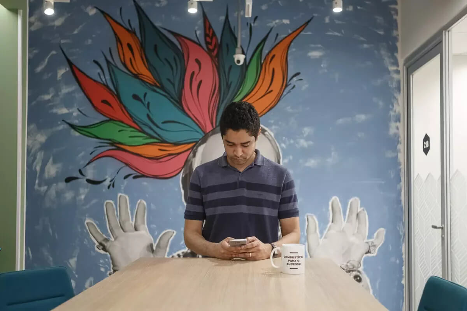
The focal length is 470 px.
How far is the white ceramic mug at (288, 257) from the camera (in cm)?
191.7
